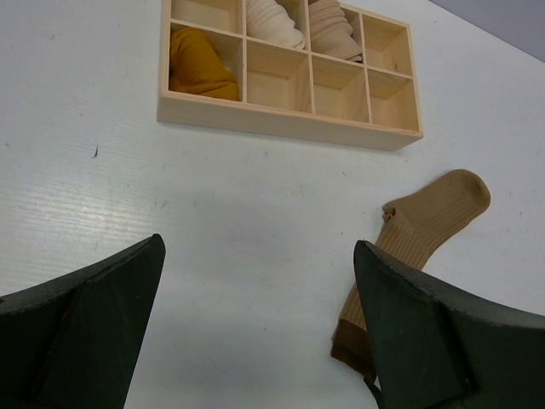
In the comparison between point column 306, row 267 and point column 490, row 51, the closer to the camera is point column 306, row 267.
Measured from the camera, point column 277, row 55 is 364 mm away.
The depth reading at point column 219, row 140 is 364 mm.
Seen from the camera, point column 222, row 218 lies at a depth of 350 mm.
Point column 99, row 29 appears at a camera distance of 337 mm.
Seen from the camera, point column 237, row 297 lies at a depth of 341 mm.
